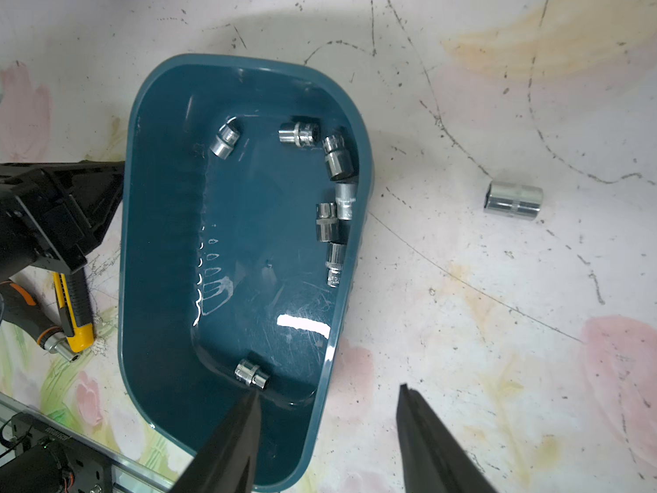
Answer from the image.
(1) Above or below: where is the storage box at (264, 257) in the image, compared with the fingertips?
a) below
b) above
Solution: b
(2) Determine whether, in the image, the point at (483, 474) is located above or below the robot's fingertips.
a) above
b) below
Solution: b
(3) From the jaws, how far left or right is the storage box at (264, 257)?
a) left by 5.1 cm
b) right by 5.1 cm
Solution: a
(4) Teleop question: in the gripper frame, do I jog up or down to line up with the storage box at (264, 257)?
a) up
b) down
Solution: b
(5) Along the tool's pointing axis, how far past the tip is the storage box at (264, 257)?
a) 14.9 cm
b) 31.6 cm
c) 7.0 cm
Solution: a
